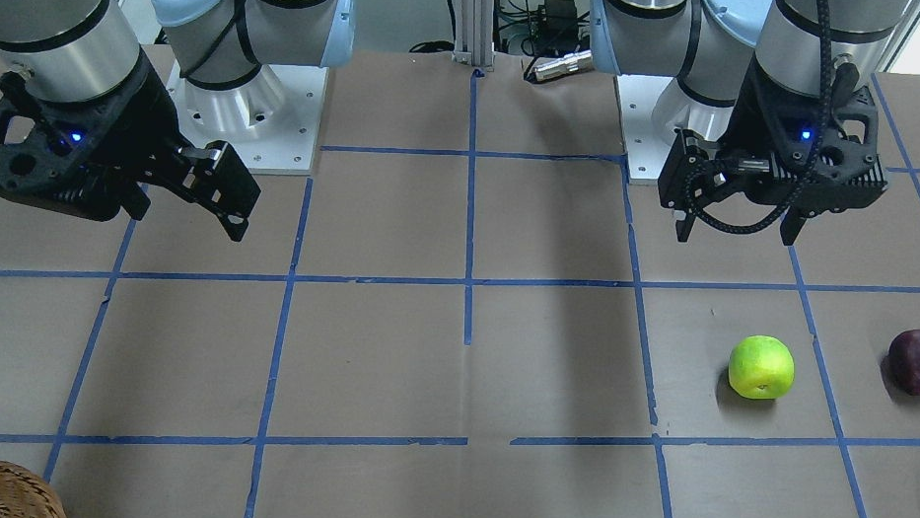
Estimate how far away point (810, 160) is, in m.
0.409
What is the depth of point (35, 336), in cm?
89.8
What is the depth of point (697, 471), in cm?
84.5
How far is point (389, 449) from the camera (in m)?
0.839
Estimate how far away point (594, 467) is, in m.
0.840
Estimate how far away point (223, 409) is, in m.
0.860
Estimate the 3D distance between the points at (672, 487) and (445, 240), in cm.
46.9
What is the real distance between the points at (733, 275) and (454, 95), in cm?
54.8
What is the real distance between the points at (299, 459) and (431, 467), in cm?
16.0
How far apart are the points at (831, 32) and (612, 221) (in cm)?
63.9
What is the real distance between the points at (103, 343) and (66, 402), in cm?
8.6
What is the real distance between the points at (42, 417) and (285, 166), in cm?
47.4
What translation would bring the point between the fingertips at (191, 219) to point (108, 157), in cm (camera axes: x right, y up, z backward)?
0.5, 2.0, 12.8
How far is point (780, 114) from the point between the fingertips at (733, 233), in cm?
16.0
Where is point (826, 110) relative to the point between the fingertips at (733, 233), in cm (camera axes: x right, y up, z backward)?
1.5, 5.7, 15.1
